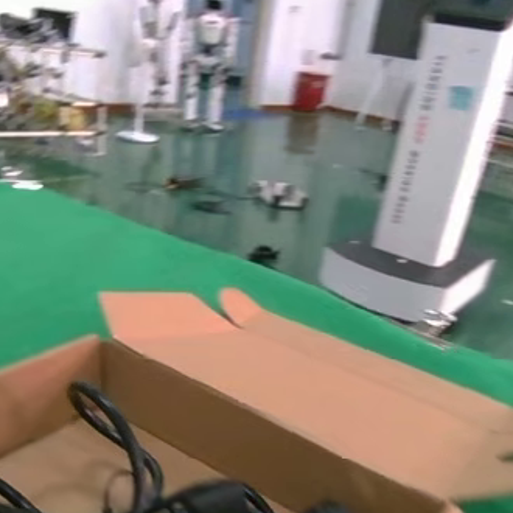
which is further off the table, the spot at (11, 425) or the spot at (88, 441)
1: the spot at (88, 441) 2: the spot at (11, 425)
2
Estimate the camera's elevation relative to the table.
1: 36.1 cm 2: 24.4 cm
2
